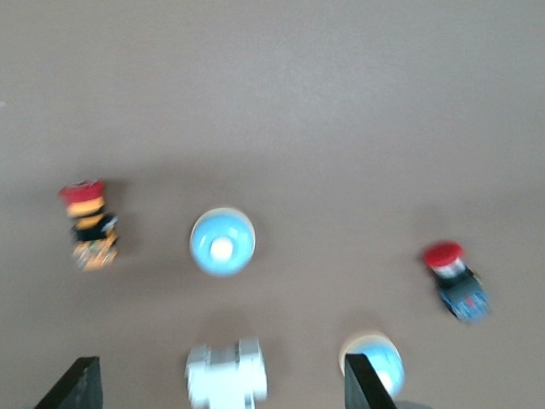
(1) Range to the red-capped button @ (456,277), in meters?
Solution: I'd say 0.419 meters.
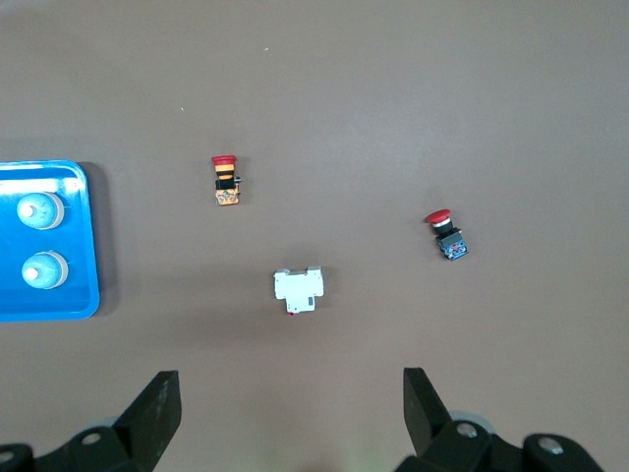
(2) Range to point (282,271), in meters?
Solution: I'd say 0.619 meters.
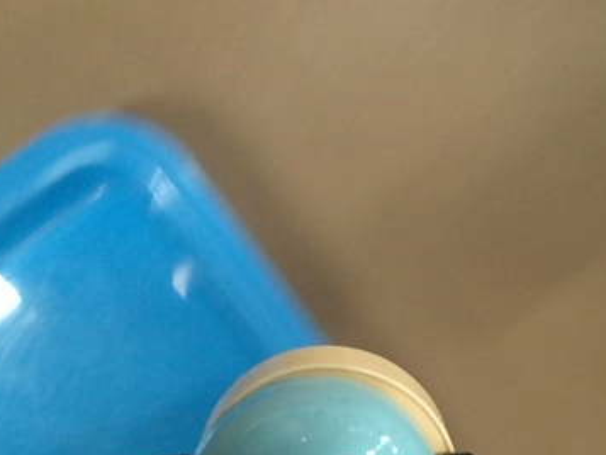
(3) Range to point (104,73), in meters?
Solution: I'd say 0.254 meters.
